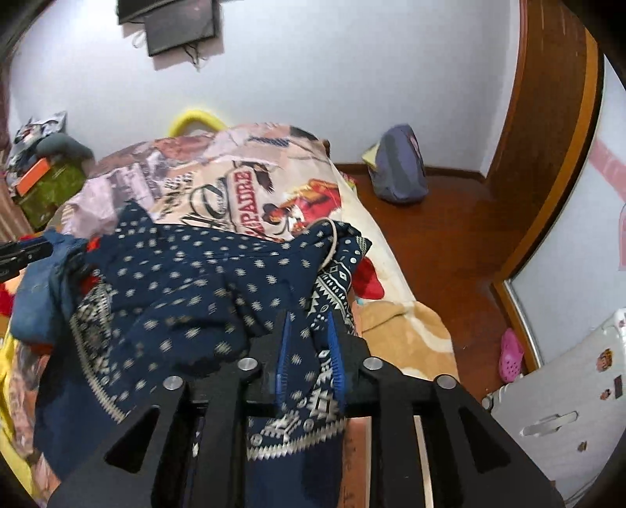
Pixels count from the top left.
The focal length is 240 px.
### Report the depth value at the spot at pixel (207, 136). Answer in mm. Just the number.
628

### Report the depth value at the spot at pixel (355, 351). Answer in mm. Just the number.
87

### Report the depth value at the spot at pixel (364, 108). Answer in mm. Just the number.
1185

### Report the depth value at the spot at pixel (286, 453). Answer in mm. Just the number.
191

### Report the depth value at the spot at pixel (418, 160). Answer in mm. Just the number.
1209

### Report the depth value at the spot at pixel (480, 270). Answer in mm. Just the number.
972

